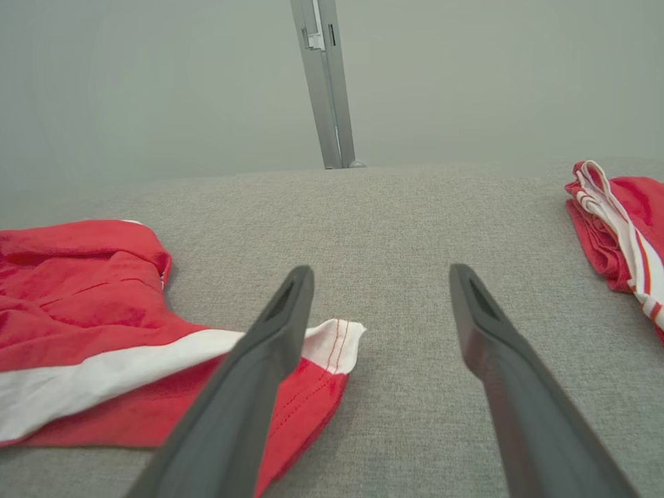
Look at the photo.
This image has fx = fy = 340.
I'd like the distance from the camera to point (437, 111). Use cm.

58.8 cm

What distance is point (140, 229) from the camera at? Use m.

0.298 m

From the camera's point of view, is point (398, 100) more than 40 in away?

No

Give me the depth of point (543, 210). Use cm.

28.0 cm

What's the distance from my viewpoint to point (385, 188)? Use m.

0.349 m

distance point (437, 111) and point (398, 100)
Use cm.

7.1 cm

